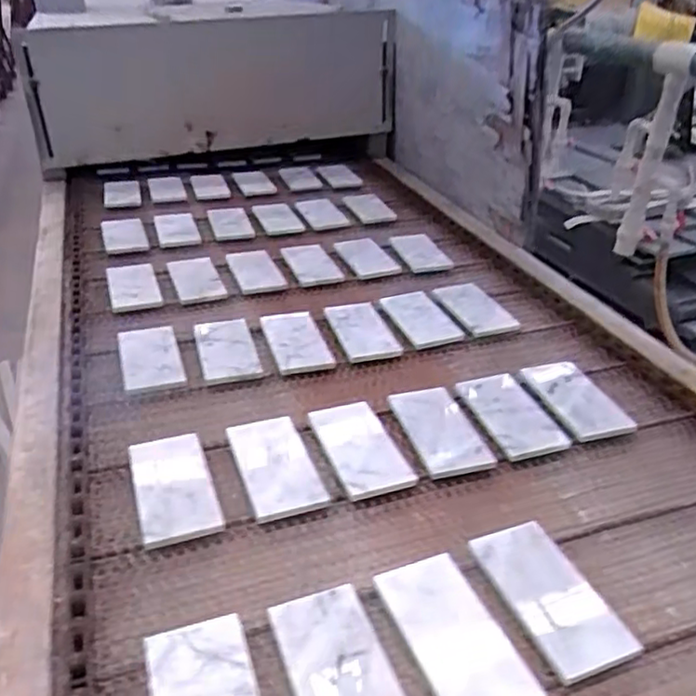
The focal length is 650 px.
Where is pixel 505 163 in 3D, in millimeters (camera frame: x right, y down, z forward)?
(338, -396, 1404)

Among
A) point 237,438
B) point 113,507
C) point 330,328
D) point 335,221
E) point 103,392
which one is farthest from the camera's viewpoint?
point 335,221

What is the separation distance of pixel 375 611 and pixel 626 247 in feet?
7.63

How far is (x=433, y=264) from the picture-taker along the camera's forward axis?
1.37 metres

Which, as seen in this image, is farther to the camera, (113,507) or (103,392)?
(103,392)

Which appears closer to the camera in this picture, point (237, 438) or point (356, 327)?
point (237, 438)

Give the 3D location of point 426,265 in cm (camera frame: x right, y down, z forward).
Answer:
(16.5, -17.3, 137.1)

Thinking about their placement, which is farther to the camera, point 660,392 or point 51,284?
point 51,284

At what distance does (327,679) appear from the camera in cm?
53.2

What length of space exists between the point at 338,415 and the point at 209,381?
201 millimetres

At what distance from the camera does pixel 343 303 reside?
1203mm

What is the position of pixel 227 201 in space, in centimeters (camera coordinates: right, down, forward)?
(-31.8, -38.6, 172.4)

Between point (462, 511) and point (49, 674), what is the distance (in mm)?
435

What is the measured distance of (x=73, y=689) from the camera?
53.0cm

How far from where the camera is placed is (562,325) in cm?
113.2

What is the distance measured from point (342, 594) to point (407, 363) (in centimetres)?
46.4

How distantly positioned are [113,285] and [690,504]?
3.171 ft

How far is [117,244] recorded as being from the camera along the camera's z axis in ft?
4.51

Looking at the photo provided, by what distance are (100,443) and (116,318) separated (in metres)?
0.36

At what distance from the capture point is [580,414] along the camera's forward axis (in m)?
0.89

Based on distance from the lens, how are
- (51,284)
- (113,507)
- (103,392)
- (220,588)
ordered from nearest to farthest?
(220,588)
(113,507)
(103,392)
(51,284)

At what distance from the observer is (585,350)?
105.9cm

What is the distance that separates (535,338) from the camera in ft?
3.60
